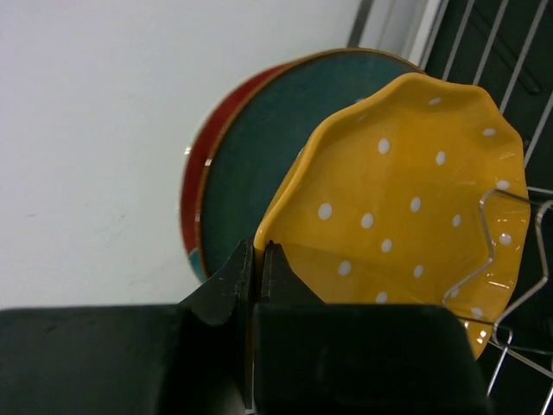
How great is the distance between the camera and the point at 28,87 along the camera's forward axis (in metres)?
0.323

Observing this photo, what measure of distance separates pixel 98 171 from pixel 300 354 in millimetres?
397

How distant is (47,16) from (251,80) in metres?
0.240

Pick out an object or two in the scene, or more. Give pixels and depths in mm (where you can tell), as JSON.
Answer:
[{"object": "dark teal plate", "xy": [259, 146], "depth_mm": 206}, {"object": "red plate", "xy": [205, 155]}, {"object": "yellow dotted plate", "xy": [406, 207], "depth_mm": 194}]

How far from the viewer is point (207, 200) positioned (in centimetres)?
19.5

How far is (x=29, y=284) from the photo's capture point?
364 mm

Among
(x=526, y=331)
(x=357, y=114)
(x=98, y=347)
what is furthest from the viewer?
(x=526, y=331)

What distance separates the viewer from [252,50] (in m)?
0.418

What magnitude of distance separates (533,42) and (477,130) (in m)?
0.151

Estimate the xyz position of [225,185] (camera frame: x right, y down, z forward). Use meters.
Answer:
(-0.032, -0.013, 0.201)

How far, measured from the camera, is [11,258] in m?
0.351

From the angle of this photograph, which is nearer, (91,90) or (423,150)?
(423,150)

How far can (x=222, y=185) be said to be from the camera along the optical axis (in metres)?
0.200

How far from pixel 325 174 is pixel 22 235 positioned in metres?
0.346

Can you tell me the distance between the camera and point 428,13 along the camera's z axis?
0.339m

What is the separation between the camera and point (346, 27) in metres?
0.468

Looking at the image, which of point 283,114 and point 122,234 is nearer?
point 283,114

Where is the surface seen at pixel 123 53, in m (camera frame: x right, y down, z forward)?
(-0.164, -0.162, 0.352)
